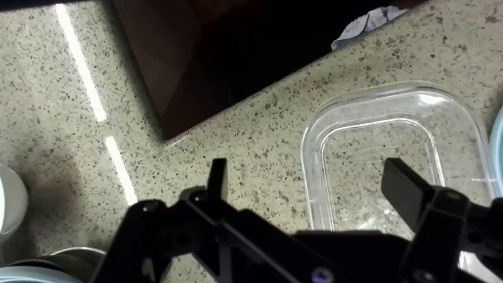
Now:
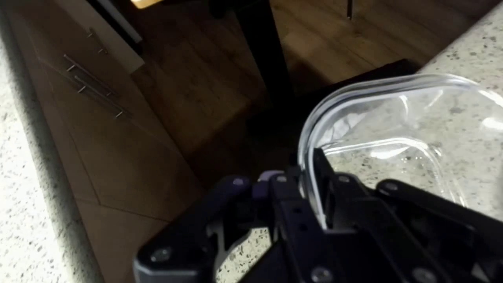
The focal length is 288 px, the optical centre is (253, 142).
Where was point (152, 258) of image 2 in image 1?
on the gripper
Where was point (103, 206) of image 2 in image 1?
[143, 53]
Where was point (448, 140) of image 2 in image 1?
[472, 46]
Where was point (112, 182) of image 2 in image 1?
[146, 33]
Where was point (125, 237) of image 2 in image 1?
[161, 84]
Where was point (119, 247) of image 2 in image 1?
[158, 91]
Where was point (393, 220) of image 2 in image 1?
on the gripper
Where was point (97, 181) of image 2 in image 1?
[135, 28]
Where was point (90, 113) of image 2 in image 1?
out of view
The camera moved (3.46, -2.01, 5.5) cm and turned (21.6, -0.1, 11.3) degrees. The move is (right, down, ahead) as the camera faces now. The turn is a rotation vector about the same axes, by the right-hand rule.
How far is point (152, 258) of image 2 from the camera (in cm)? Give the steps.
Match in image 1: it moves with the camera, so can't triangulate
Depth by eye ≈ 8.3 cm
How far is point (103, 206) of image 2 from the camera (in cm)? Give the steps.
Match in image 1: (143, 53)
Lens distortion: small
With the camera's turn undone = (143, 53) rotated by (-21.6, 0.1, -11.3) degrees = (142, 186)
Shift in x = 142 - 103 = 39 px
Pixels from centre = 142 - 253 = -111 px
Depth = (focal length × move right - pixels from centre × move ahead) / shift = (288 × 3.46 - (-111) × 5.5) / 39 = (996.48 - (-610.5)) / 39 = 1606.98 / 39 = 41.2 cm
